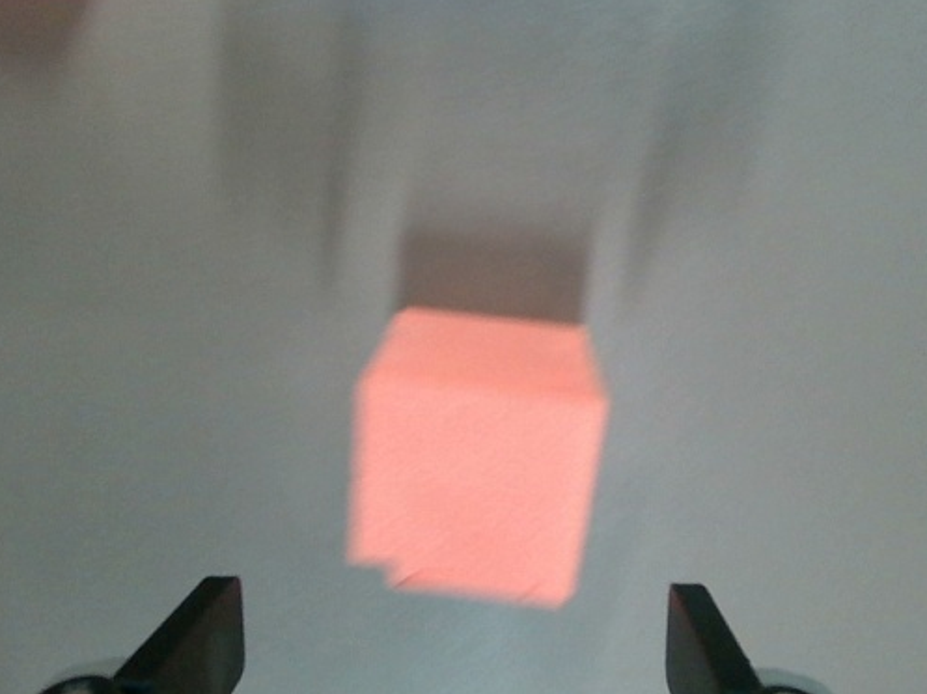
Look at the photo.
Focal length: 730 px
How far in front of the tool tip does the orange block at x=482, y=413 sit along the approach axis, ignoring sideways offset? The gripper's remaining advance to be level with the orange block at x=482, y=413 is 19 mm.
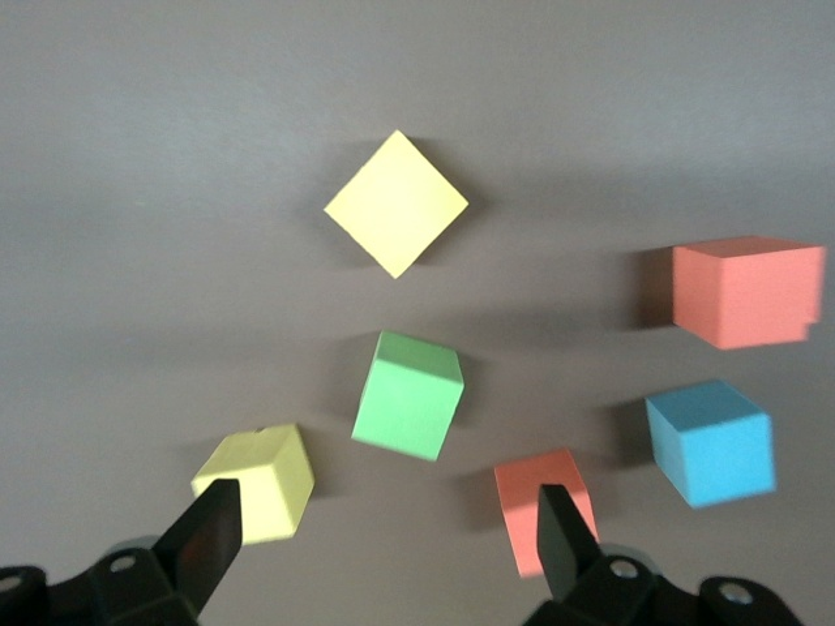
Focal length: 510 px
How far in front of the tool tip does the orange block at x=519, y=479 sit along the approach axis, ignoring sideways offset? The gripper's remaining advance to be level with the orange block at x=519, y=479 is 220 mm.
